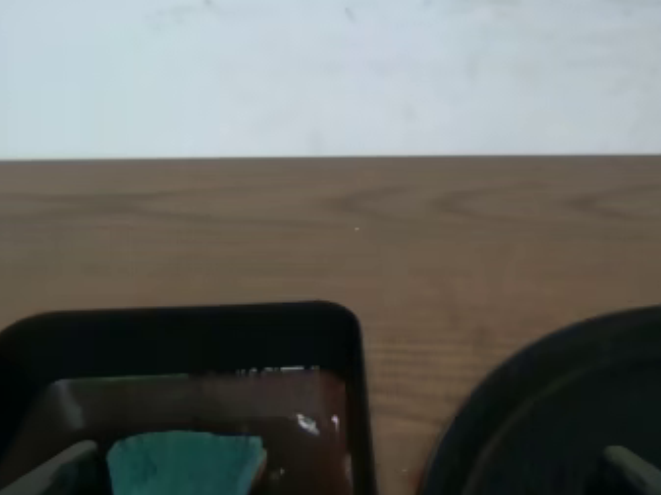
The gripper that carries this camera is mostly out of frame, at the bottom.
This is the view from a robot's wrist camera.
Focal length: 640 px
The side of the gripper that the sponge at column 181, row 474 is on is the left.
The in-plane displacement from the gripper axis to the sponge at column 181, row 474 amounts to 6.9 centimetres left and 12.5 centimetres down.
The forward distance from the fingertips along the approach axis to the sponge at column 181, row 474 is 12.4 centimetres.
